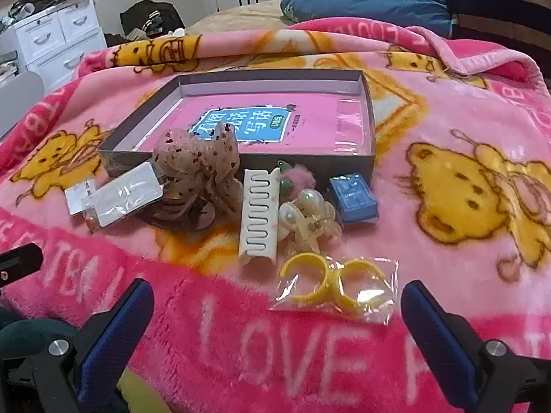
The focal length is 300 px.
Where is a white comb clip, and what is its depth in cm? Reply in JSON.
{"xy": [258, 214], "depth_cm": 22.3}
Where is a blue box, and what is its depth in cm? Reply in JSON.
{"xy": [352, 195], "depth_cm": 23.7}
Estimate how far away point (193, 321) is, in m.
0.20
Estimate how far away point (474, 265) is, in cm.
19.3
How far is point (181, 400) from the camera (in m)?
0.17
